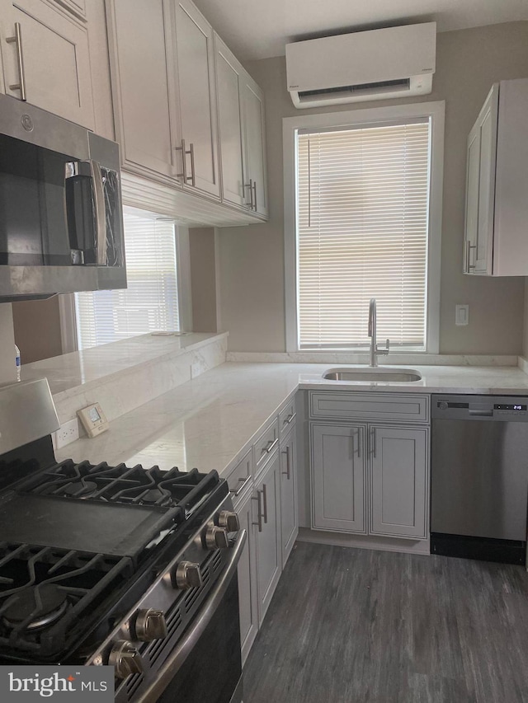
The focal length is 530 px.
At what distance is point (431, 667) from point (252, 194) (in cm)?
234

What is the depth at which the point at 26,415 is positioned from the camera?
1.47 metres

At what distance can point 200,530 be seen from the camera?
49.3 inches

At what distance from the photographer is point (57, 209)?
1.20 meters

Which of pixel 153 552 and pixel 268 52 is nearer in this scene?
pixel 153 552

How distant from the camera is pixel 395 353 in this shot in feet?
10.6

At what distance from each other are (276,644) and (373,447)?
1039 millimetres

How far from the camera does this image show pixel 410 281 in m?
3.17

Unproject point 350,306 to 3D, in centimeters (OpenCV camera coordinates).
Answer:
(54, -28, 329)

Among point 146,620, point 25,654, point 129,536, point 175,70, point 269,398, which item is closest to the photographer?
point 25,654

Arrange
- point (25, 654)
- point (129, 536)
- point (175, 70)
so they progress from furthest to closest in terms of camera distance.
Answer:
point (175, 70) > point (129, 536) > point (25, 654)

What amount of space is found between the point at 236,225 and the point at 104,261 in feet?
6.79

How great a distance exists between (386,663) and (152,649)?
1371mm

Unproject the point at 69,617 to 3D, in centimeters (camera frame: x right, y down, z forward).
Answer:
(-31, 43, 85)

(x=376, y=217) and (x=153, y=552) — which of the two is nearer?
(x=153, y=552)

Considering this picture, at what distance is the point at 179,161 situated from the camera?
1988mm

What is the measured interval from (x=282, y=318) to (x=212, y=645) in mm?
2301

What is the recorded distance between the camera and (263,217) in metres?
3.16

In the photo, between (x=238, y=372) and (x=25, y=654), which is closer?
(x=25, y=654)

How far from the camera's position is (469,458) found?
2.58 meters

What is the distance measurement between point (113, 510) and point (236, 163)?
1957mm

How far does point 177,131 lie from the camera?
1986 mm

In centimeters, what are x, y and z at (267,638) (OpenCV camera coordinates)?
(2, 117, 214)
